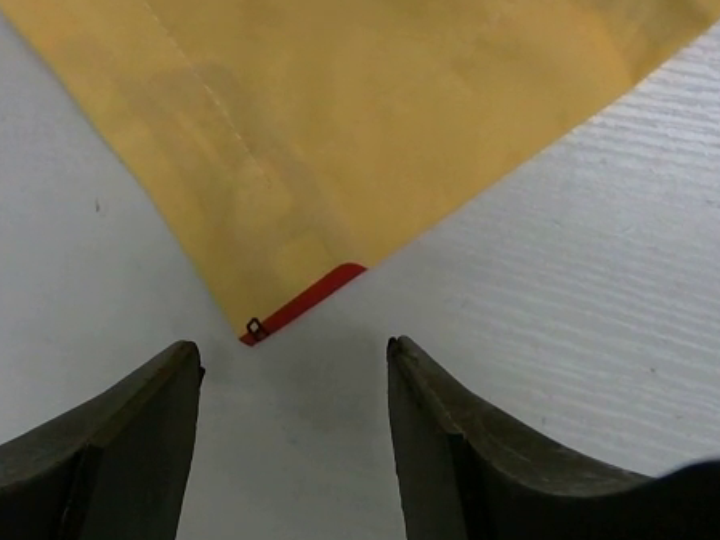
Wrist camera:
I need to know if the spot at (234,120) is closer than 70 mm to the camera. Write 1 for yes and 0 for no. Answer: 0
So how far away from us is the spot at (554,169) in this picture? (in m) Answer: 0.151 m.
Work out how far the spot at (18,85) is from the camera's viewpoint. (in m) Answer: 0.175 m.
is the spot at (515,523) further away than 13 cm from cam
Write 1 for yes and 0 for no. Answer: 0
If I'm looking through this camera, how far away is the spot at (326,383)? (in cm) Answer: 16.9 cm.
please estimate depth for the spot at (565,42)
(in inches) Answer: 5.8 in.
